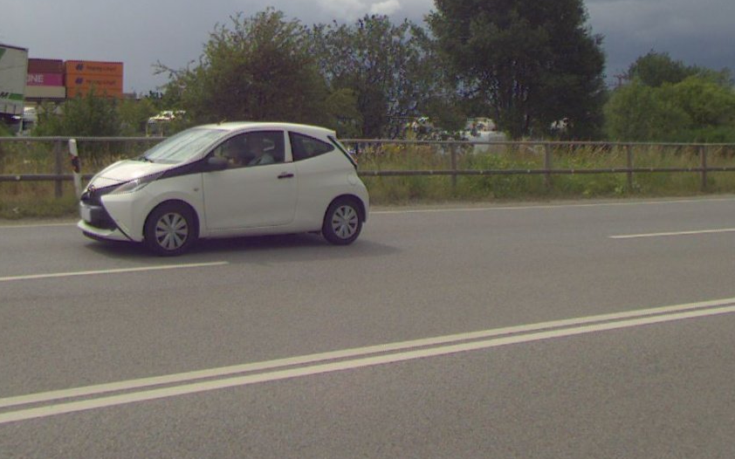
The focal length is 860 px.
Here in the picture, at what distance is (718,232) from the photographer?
12651mm

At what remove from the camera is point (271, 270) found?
8.32m

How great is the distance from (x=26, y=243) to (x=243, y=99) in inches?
637

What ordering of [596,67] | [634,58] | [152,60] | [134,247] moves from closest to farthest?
[134,247]
[152,60]
[596,67]
[634,58]

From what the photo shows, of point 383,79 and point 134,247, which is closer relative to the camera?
point 134,247

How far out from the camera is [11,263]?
801cm

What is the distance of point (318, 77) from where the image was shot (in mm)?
25348

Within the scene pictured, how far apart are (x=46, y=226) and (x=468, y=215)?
21.1ft

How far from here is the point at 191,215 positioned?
32.2 feet

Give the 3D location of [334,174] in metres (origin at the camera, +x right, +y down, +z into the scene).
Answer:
(-0.41, -0.65, 10.57)

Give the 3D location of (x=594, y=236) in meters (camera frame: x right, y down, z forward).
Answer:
(2.94, 0.06, 11.94)

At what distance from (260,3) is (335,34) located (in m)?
6.69

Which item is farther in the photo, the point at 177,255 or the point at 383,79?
the point at 383,79

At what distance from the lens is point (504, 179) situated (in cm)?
1902

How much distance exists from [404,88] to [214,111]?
23.6ft

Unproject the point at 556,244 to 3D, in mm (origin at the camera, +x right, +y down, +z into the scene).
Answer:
(2268, 148, 10989)

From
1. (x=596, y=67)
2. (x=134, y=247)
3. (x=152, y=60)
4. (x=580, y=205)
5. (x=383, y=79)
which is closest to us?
(x=134, y=247)

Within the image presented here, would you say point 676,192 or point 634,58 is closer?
point 676,192

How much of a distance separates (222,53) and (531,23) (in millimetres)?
28410

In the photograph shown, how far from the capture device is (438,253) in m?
9.83

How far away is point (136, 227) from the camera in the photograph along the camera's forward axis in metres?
10.8

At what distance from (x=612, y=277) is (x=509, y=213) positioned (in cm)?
555

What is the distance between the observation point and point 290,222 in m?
10.2
